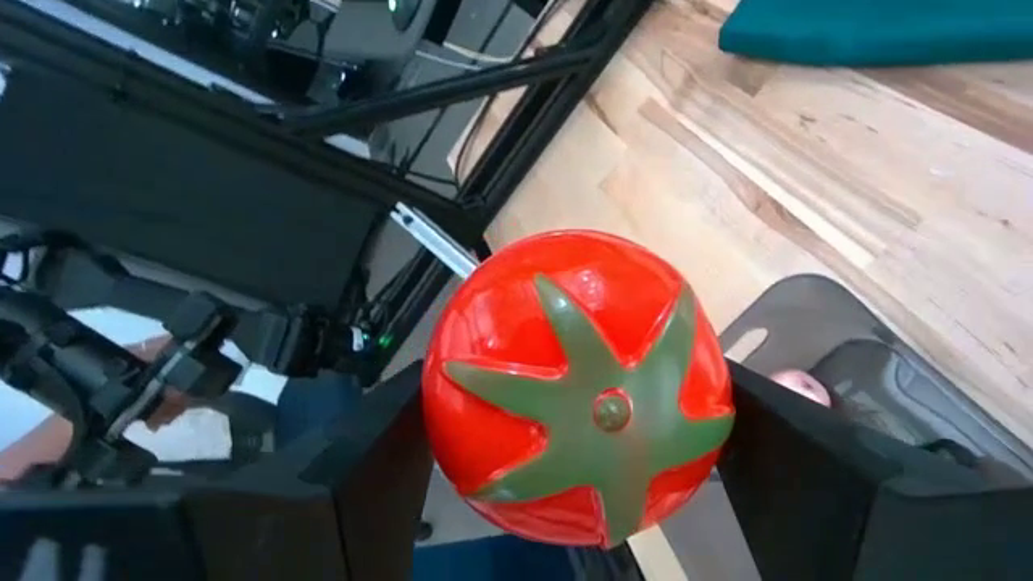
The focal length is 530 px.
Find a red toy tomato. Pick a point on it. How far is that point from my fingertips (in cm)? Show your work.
Where the fingertips would meet: at (577, 379), depth: about 10.9 cm
Red toy tomato: at (578, 386), depth: about 7.6 cm
Forward = object depth - fingertip depth = 7.6 - 10.9 = -3.3 cm
Right of the fingertips: about -0.3 cm
Down from the fingertips: about -0.5 cm
Distance = sqrt(forward^2 + right^2 + down^2) = sqrt((-3.3)^2 + (-0.3)^2 + (-0.5)^2) = 3.4 cm
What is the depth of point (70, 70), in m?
0.392
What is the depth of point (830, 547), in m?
0.067
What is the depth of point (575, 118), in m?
0.548
